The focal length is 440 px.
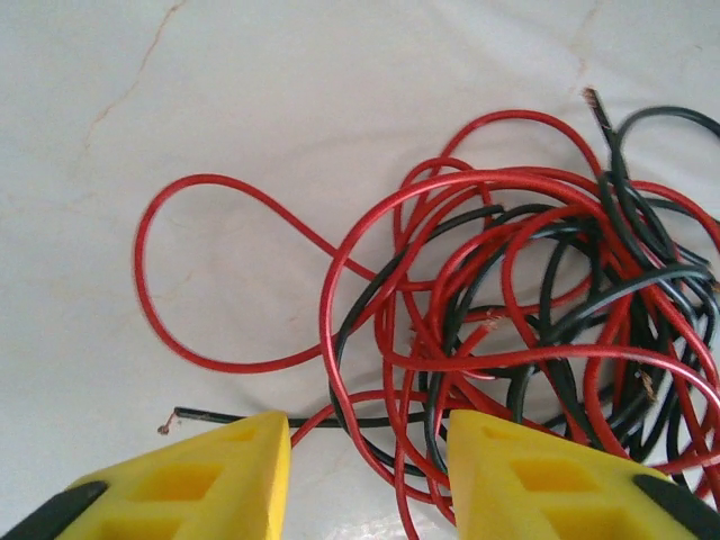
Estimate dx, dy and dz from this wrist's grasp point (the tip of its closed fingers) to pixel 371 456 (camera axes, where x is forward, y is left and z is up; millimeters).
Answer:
(61, -2, -30)

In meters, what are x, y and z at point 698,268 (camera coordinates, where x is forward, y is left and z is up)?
(0.135, -0.104, 0.000)

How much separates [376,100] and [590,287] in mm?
103

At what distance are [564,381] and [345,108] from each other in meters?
0.122

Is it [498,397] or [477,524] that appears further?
[498,397]

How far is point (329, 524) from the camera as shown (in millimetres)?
162

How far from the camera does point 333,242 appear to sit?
0.165 m

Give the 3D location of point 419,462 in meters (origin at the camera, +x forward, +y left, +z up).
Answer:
(0.147, -0.020, -0.065)

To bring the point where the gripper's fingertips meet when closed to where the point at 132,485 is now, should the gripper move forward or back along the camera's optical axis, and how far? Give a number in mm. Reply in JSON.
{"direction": "back", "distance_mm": 30}

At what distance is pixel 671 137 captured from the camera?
0.532ft

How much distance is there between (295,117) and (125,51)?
0.072 meters

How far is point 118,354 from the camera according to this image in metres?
0.166

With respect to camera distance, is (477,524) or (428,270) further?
(428,270)

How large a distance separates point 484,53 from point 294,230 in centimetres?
9.8

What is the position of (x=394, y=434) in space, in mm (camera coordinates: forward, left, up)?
(162, -12, -61)

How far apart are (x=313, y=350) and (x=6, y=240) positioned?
12.7cm

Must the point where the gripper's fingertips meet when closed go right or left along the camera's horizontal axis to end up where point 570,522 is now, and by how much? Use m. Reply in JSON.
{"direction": "right", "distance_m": 0.027}

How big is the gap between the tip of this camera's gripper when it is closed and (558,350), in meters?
0.065

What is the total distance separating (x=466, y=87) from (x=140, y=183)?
0.424ft

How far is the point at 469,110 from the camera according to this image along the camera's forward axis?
16.5 centimetres

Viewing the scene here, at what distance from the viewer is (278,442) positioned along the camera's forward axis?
0.083 meters

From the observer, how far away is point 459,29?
0.545 feet

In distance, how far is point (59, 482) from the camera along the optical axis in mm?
165

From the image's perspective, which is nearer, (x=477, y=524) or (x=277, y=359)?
(x=477, y=524)

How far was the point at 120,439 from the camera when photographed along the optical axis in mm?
165
